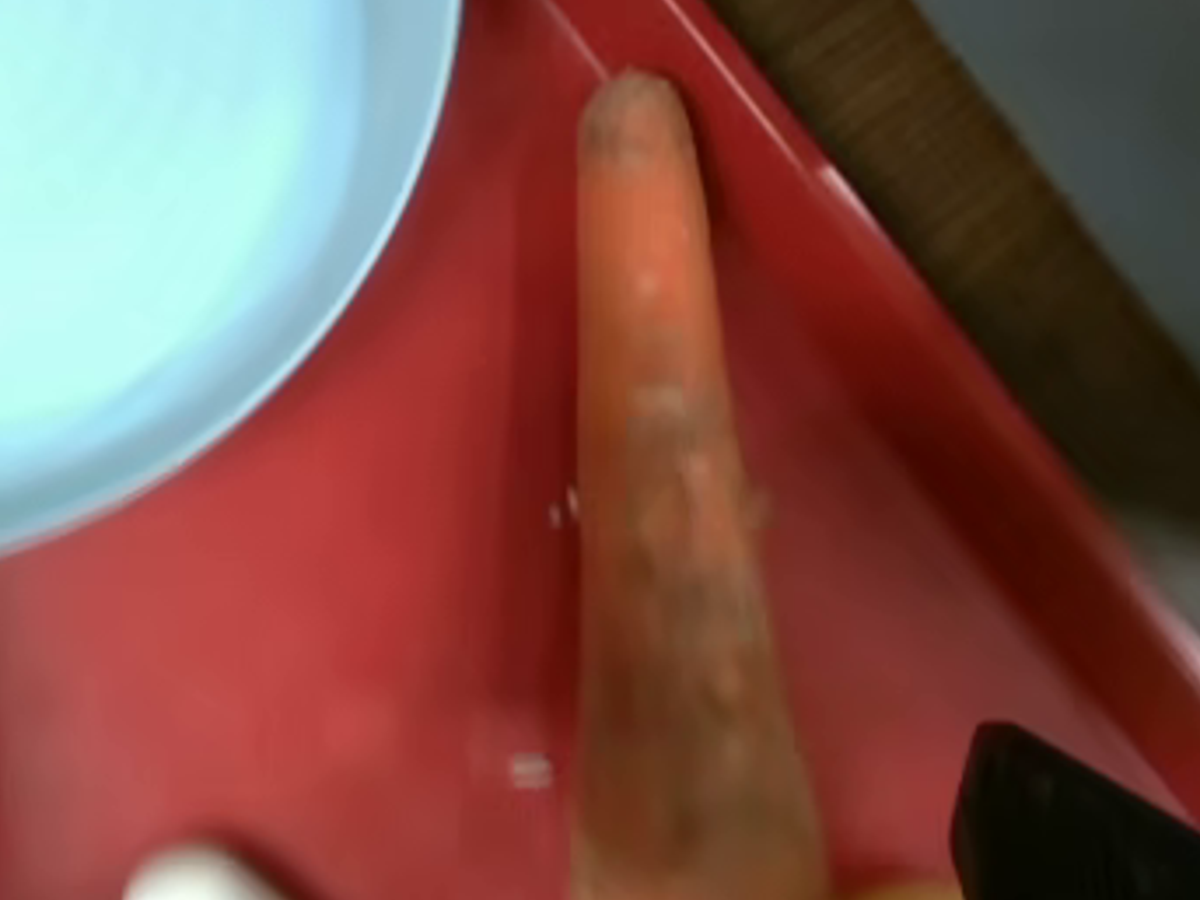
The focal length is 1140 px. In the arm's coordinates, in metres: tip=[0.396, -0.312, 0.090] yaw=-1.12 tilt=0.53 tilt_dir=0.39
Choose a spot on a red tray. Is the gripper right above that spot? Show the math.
Red tray: at (260, 670)
Spot straight below the gripper: (434, 623)
Offset right in the picture ≈ -0.029 m
Offset up in the picture ≈ -0.008 m
Picture right, in the arm's axes = (cos(yaw), sin(yaw)) = (cos(-1.12), sin(-1.12)) = (0.436, -0.900)
Picture up, in the arm's axes = (-sin(yaw), cos(yaw)) = (0.900, 0.436)
Move = offset right × picture right + offset up × picture up = -0.029 × (0.436, -0.900) + (-0.008) × (0.900, 0.436) = (-0.020, 0.023) m
New position = tip + move = (0.396, -0.312) + (-0.020, 0.023) = (0.376, -0.289) m
Length of the move = √((-0.020)² + 0.023²) = 0.030 m
Lined up (within 0.02 m)? 0.030 ≥ 0.02, so no
